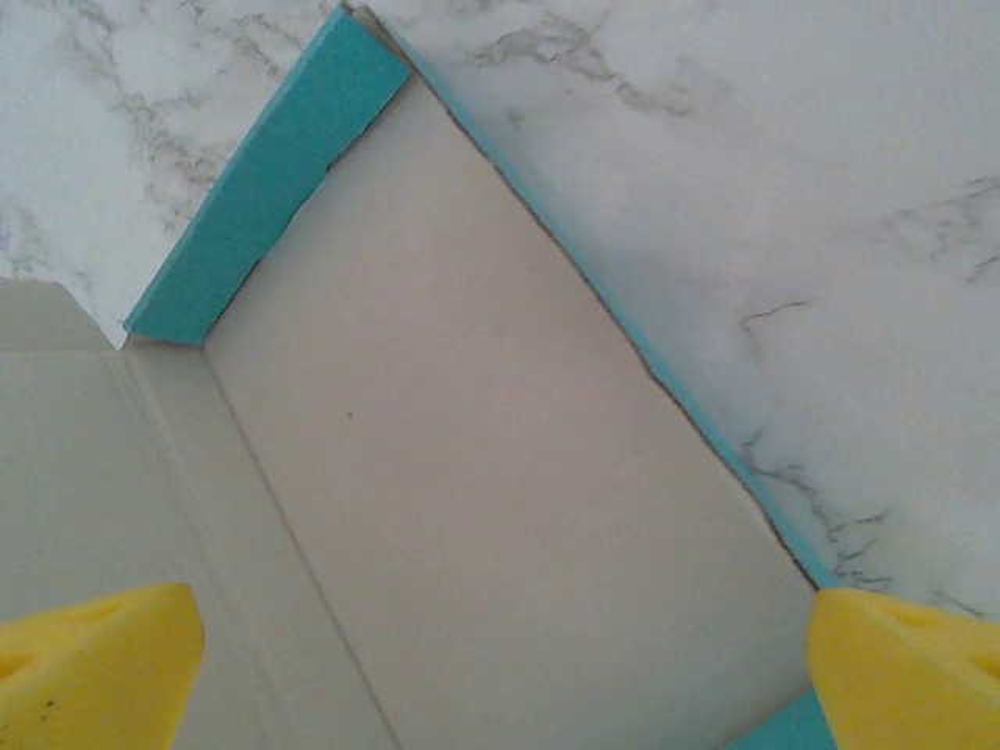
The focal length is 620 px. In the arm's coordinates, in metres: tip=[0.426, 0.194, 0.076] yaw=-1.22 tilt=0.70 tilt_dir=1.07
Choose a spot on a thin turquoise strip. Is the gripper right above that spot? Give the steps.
Thin turquoise strip: pixel (341, 82)
Going straight down, the gripper lands at: (629, 548)
Gap right in the image ≈ -0.075 m
Gap up in the image ≈ 0.125 m
Image right, in the arm's axes = (cos(yaw), sin(yaw)) = (cos(-1.22), sin(-1.22)) = (0.344, -0.939)
Image up, in the arm's axes = (-sin(yaw), cos(yaw)) = (0.939, 0.344)
Move = gap right * image right + gap up * image up = -0.075 * (0.344, -0.939) + 0.125 * (0.939, 0.344) = (0.092, 0.113) m
New position = tip + move = (0.426, 0.194) + (0.092, 0.113) = (0.518, 0.307) m
Length of the move = sqrt(0.092^2 + 0.113^2) = 0.146 m
Lined up (within 0.02 m)? 0.146 >= 0.02, so no
